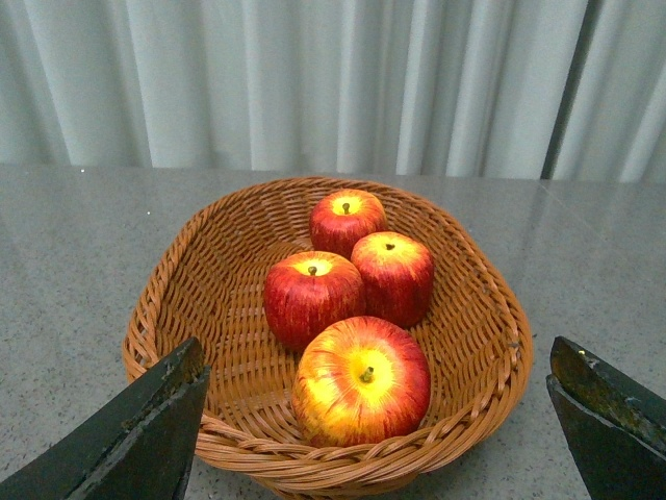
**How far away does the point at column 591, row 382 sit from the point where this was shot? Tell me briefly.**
The camera is 3.3 inches from the point at column 591, row 382.

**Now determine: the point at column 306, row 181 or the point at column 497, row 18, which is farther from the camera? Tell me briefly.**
The point at column 497, row 18 is further away.

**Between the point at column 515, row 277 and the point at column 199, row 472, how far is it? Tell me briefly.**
Straight line: 13.2 inches.

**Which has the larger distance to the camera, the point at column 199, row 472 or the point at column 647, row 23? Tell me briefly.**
The point at column 647, row 23, it's more distant.

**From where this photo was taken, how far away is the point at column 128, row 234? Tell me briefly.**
Roughly 18.5 inches.

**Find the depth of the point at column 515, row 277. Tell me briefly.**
It's 16.4 inches away.

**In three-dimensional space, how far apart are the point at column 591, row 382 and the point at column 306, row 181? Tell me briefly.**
~15.2 inches

